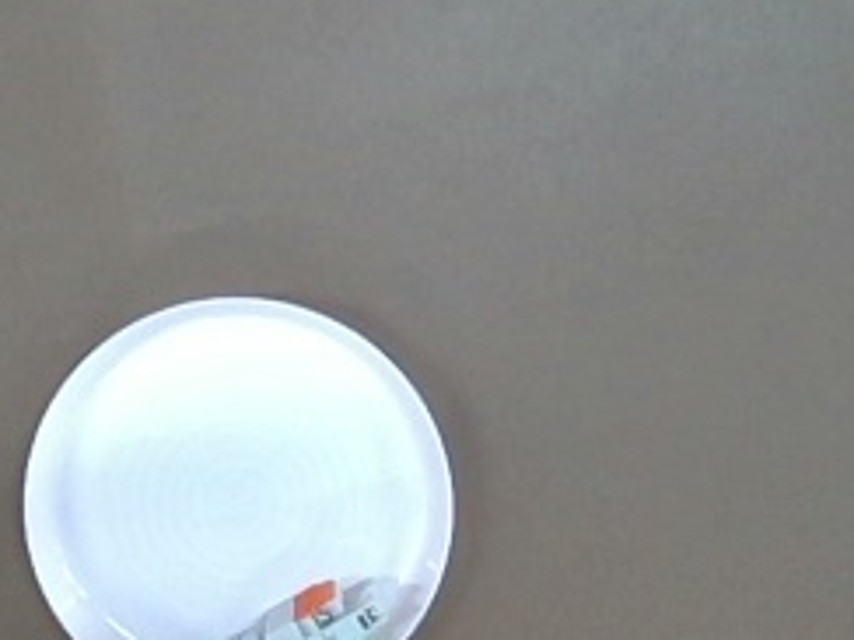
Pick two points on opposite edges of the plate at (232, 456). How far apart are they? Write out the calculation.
Actual size ≈ 18.4 cm
Edges: (26, 507), (449, 507)
Size in pixels = 449 - 26 = 423 px
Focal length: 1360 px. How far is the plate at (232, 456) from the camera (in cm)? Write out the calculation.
Distance = focal length · actual size / size in pixels = 1360 · 18.4 / 423 = 59.2 cm
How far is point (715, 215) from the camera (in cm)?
57.8
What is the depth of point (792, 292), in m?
0.583
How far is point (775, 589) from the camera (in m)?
0.607
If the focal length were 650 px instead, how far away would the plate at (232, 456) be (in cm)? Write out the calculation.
Distance = focal length · actual size / size in pixels = 650 · 18.4 / 423 = 28.3 cm
